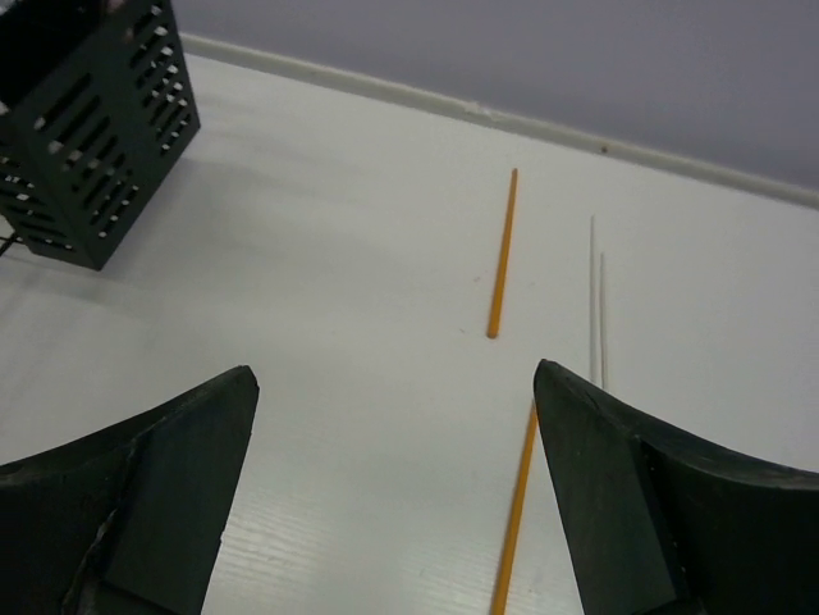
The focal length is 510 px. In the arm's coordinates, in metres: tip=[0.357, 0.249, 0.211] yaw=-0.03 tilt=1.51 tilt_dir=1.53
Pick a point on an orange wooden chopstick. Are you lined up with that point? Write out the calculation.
Orange wooden chopstick: at (493, 329)
Where the gripper would land, going straight down: (380, 529)
Gap right in the image: about 0.080 m
Gap up in the image: about 0.140 m
Image right, in the arm's axes = (cos(yaw), sin(yaw)) = (cos(-0.03), sin(-0.03)) = (1.000, -0.030)
Image up, in the arm's axes = (-sin(yaw), cos(yaw)) = (0.030, 1.000)
Move = gap right * image right + gap up * image up = 0.080 * (1.000, -0.030) + 0.140 * (0.030, 1.000) = (0.084, 0.138) m
Goal = tip + move = (0.357, 0.249) + (0.084, 0.138) = (0.441, 0.387) m
Length of the move = sqrt(0.084^2 + 0.138^2) = 0.162 m
Lined up (within 0.02 m)? 0.162 >= 0.02, so no
